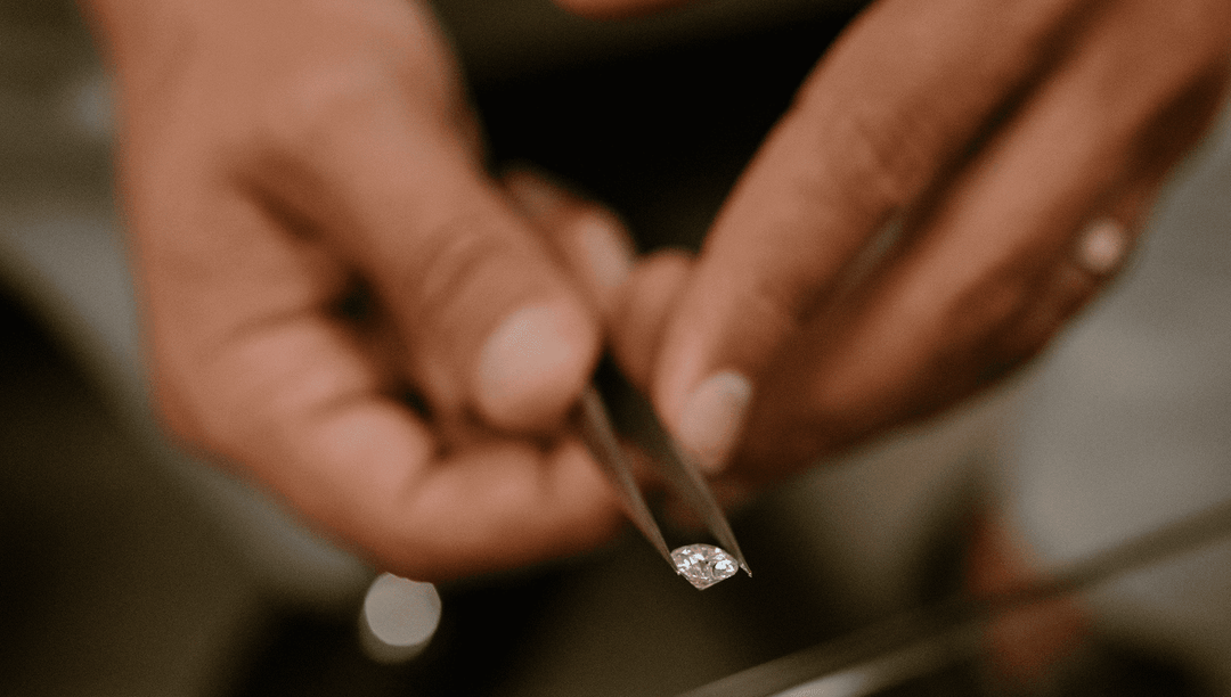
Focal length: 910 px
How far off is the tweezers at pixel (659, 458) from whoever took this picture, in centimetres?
Depth: 12 cm.
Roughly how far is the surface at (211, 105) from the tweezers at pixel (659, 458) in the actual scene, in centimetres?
Just about 12 cm.
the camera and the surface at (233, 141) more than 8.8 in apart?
no
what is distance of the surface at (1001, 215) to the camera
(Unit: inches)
Looks like 6 in.
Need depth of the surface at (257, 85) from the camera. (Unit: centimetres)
About 17 cm.
